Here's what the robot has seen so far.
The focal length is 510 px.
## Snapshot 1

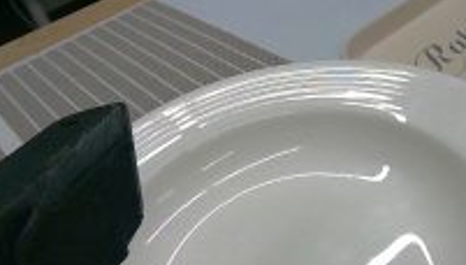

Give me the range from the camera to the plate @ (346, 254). around 191mm
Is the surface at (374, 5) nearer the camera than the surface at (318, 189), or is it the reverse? the surface at (318, 189)
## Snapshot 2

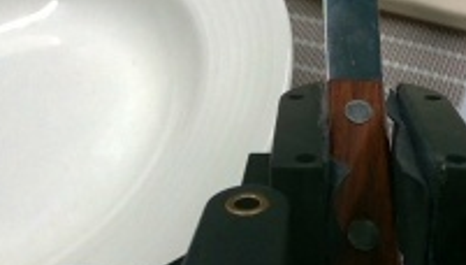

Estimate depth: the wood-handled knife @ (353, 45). around 113mm
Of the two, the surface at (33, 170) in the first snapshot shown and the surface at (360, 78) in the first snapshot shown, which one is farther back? the surface at (360, 78) in the first snapshot shown
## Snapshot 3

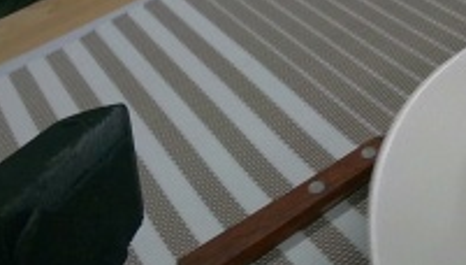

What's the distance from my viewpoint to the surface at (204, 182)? around 229mm
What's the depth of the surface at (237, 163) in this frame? around 231mm
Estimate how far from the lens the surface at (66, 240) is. around 76mm
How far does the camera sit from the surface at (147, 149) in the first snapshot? around 237mm
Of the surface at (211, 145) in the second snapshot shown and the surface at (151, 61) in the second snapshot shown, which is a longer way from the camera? the surface at (151, 61) in the second snapshot shown
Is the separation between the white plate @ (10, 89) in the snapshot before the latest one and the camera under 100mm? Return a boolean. false
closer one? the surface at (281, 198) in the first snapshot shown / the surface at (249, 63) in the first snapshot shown the surface at (281, 198) in the first snapshot shown
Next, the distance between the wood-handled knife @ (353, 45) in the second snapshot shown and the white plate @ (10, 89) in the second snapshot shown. around 145mm
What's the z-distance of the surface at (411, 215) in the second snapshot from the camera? around 82mm
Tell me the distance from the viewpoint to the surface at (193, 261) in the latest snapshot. around 192mm
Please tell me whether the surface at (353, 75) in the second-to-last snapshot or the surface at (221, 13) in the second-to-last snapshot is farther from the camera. the surface at (221, 13) in the second-to-last snapshot
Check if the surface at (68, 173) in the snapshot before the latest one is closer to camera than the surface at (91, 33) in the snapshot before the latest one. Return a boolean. true
